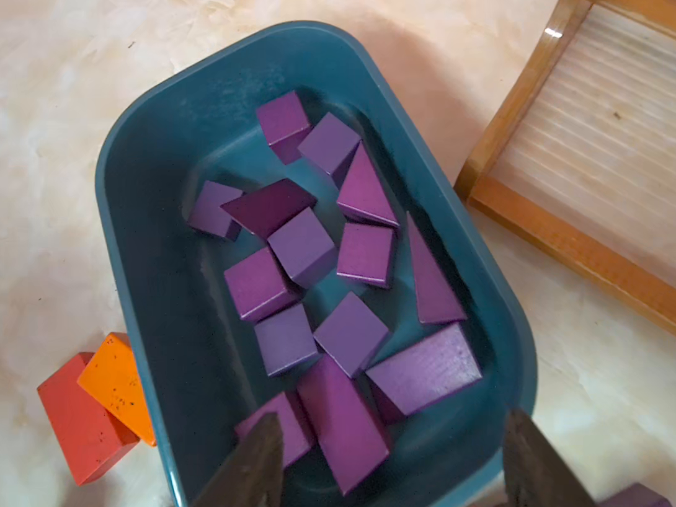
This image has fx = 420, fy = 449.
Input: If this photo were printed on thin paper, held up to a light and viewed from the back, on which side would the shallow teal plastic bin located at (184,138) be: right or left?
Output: right
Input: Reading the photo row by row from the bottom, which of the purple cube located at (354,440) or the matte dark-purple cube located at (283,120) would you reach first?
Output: the purple cube
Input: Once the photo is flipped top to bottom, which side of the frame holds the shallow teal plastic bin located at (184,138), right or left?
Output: left
